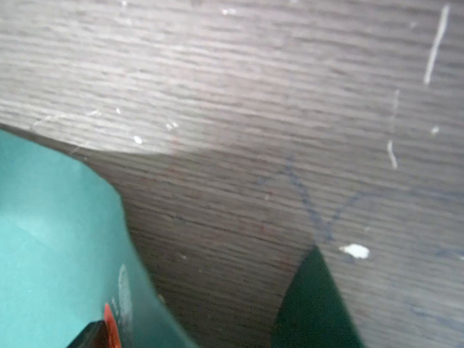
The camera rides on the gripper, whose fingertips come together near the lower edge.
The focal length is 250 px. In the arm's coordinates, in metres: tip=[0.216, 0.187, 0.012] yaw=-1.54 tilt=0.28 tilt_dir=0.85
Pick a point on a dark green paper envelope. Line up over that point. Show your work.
Dark green paper envelope: at (37, 255)
Spot straight below the gripper: (204, 322)
Offset right in the picture ~ -0.068 m
Offset up in the picture ~ 0.021 m
Picture right, in the arm's axes = (cos(yaw), sin(yaw)) = (cos(-1.54), sin(-1.54)) = (0.031, -1.000)
Picture up, in the arm's axes = (-sin(yaw), cos(yaw)) = (1.000, 0.031)
Move = offset right * picture right + offset up * picture up = -0.068 * (0.031, -1.000) + 0.021 * (1.000, 0.031) = (0.019, 0.069) m
Target = tip + move = (0.216, 0.187) + (0.019, 0.069) = (0.235, 0.256) m
Length of the move = sqrt(0.019**2 + 0.069**2) = 0.072 m
Lined up before the move (within 0.02 m)? 0.072 >= 0.02, so no
